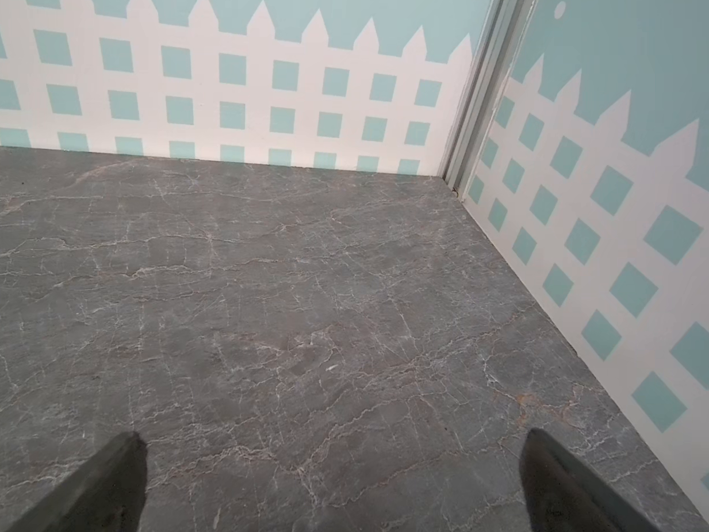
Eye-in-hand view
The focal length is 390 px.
From the viewpoint, the surface at [38, 233] is farther than the surface at [230, 531] by approximately 0.11 meters.
The distance of the surface at [230, 531] from the surface at [290, 457] is about 0.04 meters.
Relative to the camera, the surface at [430, 60] sits at a depth of 0.46 meters.
From where the picture was taken, the surface at [597, 498] is about 0.08 meters away.
Going straight from the surface at [38, 233] to the surface at [430, 60] covers 0.43 meters.
Seen from the camera, the surface at [130, 128] lies at a depth of 0.43 meters.
